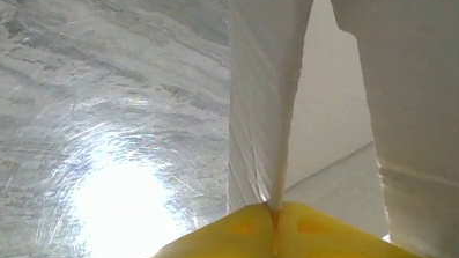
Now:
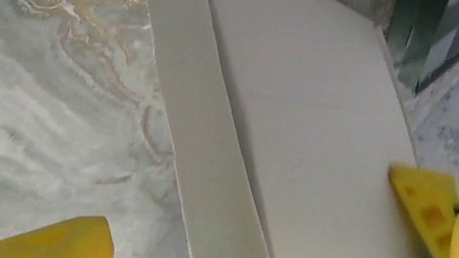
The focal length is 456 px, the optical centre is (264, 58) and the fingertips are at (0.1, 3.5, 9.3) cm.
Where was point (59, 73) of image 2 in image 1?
[222, 15]
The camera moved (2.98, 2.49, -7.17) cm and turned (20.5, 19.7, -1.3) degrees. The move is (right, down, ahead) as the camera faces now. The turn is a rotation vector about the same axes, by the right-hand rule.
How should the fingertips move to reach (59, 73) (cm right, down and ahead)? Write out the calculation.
Same point in image 1: (222, 15)
Lens distortion: small
With the camera's turn undone = (222, 15) rotated by (-20.5, -19.7, 1.3) degrees = (45, 184)
Disparity in y = 184 - 73 = 111 px
Pixels from centre = 184 - 58 = 126 px
Depth = (focal length · move down - pixels from centre · move ahead) / disparity = (456 · 2.49 - 126 · (-7.17)) / 111 = (1135.44 - (-903.42)) / 111 = 2038.86 / 111 = 18.4 cm
Right of the camera = (x - centre x) · depth / focal length = (59 - 264) · 18.4 / 456 = -8.3 cm
Down from the camera = (y - centre y) · depth / focal length = (73 - 58) · 18.4 / 456 = 0.6 cm
Offset = (right, down, depth) - fingertips = (-8.3, 0.6, 18.4) - (0.1, 3.5, 9.3) = (-8.4, -2.9, 9.1) cm
Between the fingers? no
